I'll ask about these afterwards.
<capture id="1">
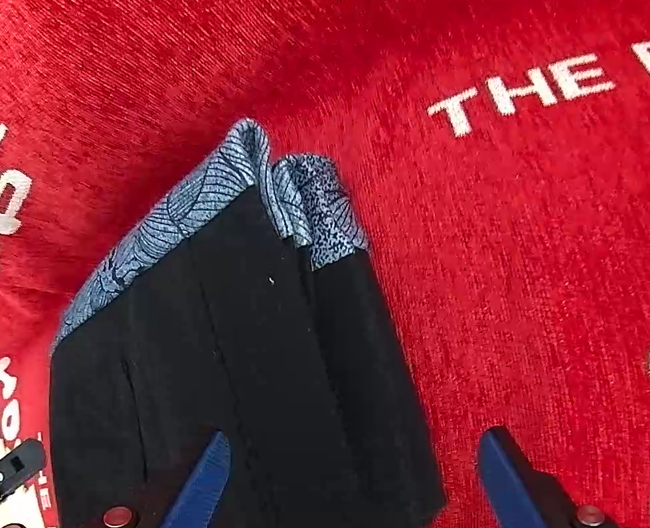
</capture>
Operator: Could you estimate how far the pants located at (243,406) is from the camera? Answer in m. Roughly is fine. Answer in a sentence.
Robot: The estimated depth of the pants located at (243,406) from the camera is 0.14m.
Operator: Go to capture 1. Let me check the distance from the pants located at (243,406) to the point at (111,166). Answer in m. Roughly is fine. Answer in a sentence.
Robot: A straight line from the pants located at (243,406) to the point at (111,166) would be 0.18m long.
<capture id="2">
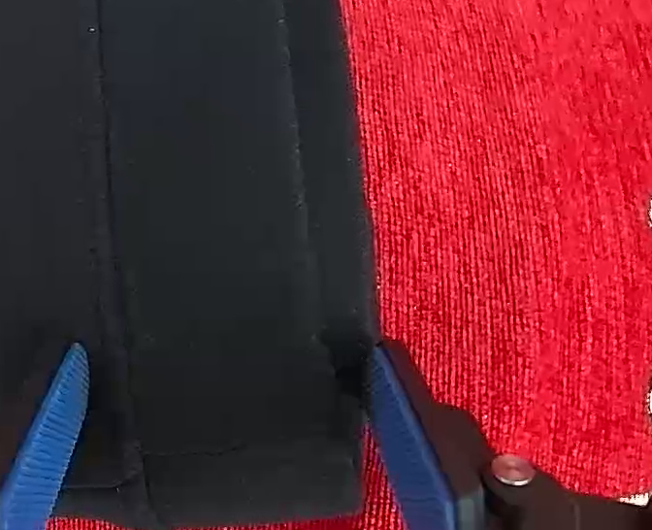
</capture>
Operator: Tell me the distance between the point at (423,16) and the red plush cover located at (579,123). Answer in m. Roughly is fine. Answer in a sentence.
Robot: In the real scene, the point at (423,16) and the red plush cover located at (579,123) are separated by 0.06m, point to point.
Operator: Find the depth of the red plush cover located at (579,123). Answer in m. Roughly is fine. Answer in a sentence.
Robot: From the viewpoint of this photo, the red plush cover located at (579,123) is 0.18m away.
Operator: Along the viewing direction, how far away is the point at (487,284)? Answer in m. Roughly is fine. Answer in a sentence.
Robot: The photo places the point at (487,284) at a depth of 0.17m.
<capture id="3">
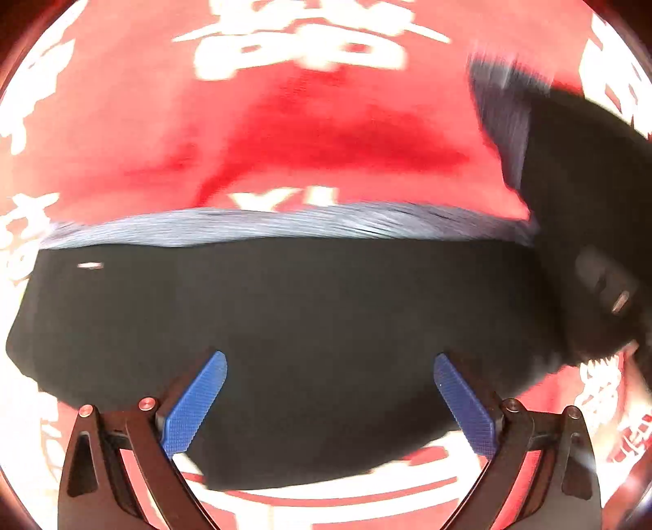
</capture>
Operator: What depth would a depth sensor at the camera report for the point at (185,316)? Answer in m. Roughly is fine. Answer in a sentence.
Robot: The range from the camera to the point at (185,316) is 0.21m.
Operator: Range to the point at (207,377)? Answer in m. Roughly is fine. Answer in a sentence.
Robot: Measured from the camera, the point at (207,377) is 0.09m away.
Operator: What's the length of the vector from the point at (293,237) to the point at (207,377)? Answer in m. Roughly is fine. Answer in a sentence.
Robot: Measured in 3D, the distance from the point at (293,237) to the point at (207,377) is 0.17m.
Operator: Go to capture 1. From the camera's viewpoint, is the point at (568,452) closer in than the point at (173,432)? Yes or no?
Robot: yes
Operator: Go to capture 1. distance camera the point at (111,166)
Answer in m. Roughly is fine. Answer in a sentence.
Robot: The depth of the point at (111,166) is 0.23m.
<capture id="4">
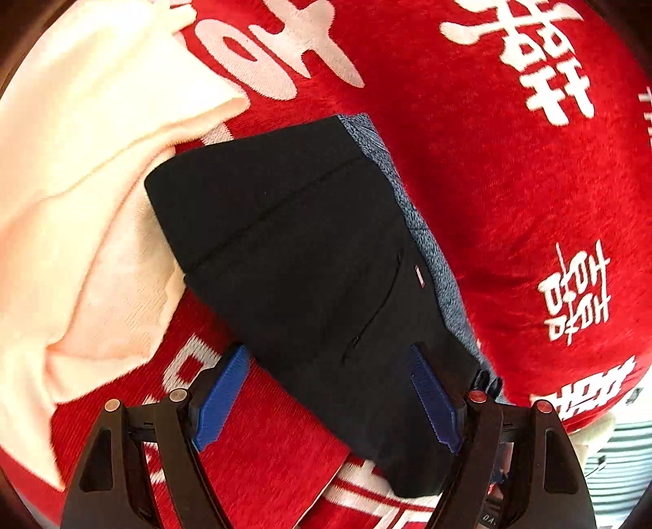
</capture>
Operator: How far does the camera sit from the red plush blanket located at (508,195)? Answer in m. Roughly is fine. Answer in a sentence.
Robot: In camera coordinates, the red plush blanket located at (508,195) has a depth of 0.19m.
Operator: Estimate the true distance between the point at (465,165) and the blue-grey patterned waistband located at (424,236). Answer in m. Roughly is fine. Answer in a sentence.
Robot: The distance from the point at (465,165) to the blue-grey patterned waistband located at (424,236) is 0.08m.
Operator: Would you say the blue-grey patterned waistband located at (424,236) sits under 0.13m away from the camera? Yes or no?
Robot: no
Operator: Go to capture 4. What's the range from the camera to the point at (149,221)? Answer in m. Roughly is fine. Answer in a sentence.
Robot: From the lens, the point at (149,221) is about 0.08m away.
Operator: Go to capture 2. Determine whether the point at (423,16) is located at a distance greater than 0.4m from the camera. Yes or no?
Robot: no
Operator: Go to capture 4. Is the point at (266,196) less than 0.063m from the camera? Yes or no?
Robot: no
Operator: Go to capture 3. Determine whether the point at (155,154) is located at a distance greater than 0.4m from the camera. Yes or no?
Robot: no
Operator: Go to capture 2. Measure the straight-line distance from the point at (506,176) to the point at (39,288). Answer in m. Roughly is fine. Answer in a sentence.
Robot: The point at (506,176) and the point at (39,288) sit about 0.13m from each other.
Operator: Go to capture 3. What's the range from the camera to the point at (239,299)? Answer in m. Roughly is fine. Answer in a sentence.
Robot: The range from the camera to the point at (239,299) is 0.22m.
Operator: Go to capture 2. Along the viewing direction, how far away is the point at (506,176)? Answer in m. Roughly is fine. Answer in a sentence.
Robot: By my estimate, the point at (506,176) is 0.18m from the camera.
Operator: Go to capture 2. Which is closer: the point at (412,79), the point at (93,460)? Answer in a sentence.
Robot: Between the point at (412,79) and the point at (93,460), the lens is nearest to the point at (93,460).
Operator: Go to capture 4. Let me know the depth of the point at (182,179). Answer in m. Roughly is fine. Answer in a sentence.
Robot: The point at (182,179) sits 0.09m from the camera.
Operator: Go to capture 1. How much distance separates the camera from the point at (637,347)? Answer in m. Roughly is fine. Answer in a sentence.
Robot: The distance from the camera to the point at (637,347) comes out to 0.12m.
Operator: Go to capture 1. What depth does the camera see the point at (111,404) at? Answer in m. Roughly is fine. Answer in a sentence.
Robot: The estimated depth of the point at (111,404) from the camera is 0.20m.
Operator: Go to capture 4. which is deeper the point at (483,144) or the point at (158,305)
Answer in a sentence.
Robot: Comparing the point at (158,305) and the point at (483,144), the more distant object is the point at (483,144).
